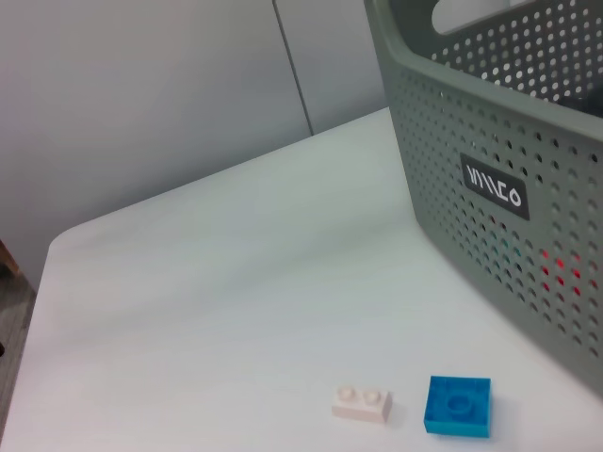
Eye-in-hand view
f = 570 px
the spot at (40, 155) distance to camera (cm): 63.0
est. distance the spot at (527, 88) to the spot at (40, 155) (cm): 49.7
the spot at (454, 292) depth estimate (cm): 38.2
